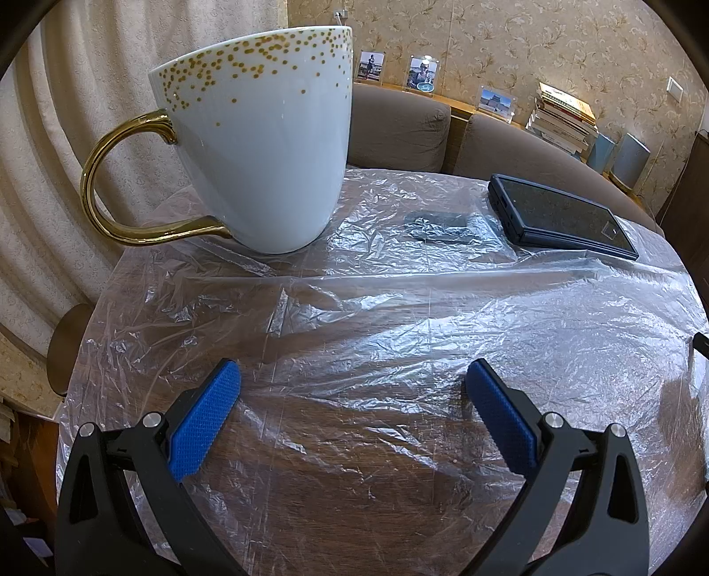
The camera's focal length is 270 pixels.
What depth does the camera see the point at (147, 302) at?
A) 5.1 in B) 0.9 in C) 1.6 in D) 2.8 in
A) 5.1 in
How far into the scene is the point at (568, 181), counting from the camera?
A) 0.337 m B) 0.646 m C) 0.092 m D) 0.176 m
B) 0.646 m
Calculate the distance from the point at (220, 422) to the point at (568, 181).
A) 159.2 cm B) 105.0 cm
B) 105.0 cm
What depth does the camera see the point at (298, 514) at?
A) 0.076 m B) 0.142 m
A) 0.076 m
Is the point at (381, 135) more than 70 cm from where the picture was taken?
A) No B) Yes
B) Yes
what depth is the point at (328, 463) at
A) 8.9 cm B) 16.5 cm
A) 8.9 cm
